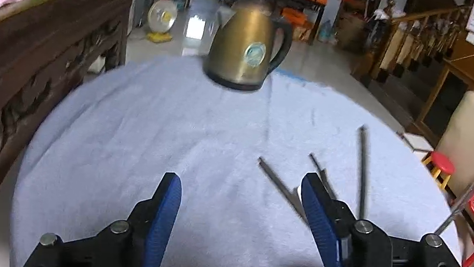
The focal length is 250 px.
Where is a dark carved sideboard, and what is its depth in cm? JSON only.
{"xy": [34, 52], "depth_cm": 29.0}
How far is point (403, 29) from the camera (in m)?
2.685
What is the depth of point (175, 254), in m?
0.245
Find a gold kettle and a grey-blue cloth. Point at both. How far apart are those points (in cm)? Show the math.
Gold kettle: at (238, 61), depth ≈ 57.5 cm
Grey-blue cloth: at (240, 264), depth ≈ 25.5 cm
Gap in the image plane ≈ 29.3 cm
Depth gap = 57.5 - 25.5 = 32.0 cm
Straight-line distance = sqrt(gap in the image plane^2 + depth gap^2) = sqrt(29.3^2 + 32.0^2) = 43.4 cm
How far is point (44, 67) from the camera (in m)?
0.333
